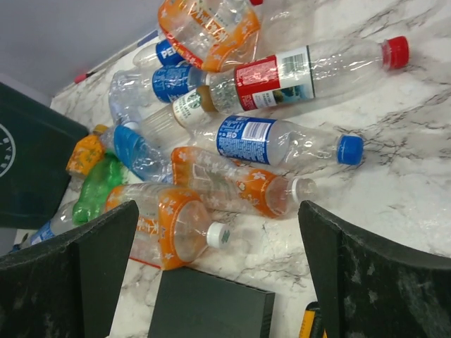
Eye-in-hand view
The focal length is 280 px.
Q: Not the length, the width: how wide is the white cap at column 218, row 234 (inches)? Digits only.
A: 1.1
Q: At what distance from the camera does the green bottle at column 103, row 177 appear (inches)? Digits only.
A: 20.7
